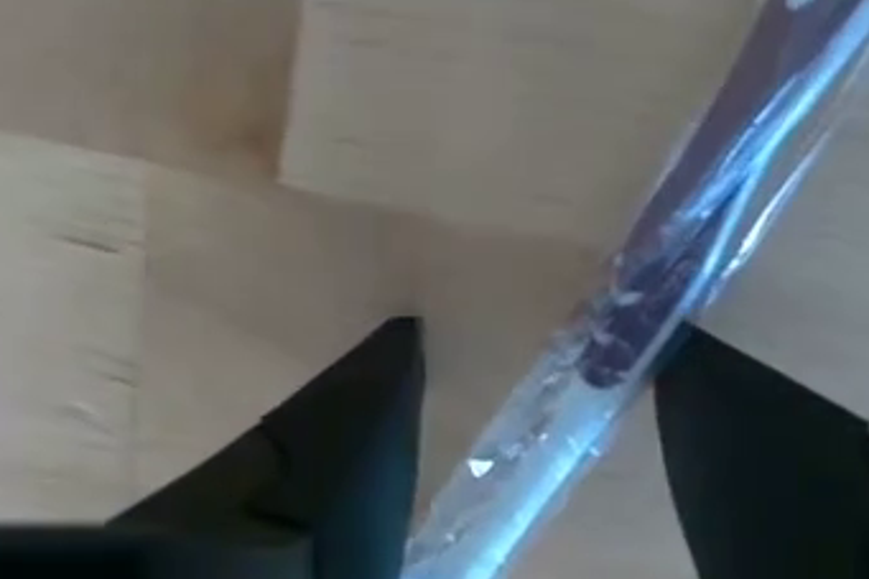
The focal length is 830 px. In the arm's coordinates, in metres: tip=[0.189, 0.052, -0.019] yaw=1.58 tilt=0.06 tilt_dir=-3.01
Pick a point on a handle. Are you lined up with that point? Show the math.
Handle: pixel (554, 419)
Going straight down, the gripper lands at: (547, 359)
Gap right in the picture ≈ 0.001 m
Gap up in the picture ≈ -0.008 m
Picture right, in the arm's axes = (cos(yaw), sin(yaw)) = (cos(1.58), sin(1.58)) = (-0.009, 1.000)
Picture up, in the arm's axes = (-sin(yaw), cos(yaw)) = (-1.000, -0.009)
Move = gap right × picture right + gap up × picture up = 0.001 × (-0.009, 1.000) + (-0.008) × (-1.000, -0.009) = (0.008, 0.001) m
New position = tip + move = (0.189, 0.052) + (0.008, 0.001) = (0.197, 0.053) m
Length of the move = √(0.008² + 0.001²) = 0.008 m
Lined up (within 0.02 m)? 0.008 < 0.02, so yes
